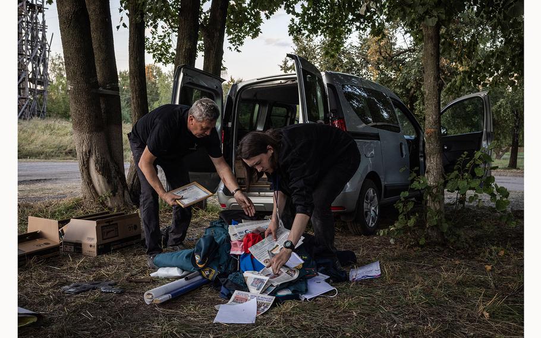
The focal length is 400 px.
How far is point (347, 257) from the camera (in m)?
3.830
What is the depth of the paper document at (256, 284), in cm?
297.9
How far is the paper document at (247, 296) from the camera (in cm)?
290.2
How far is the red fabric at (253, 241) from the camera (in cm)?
320.5
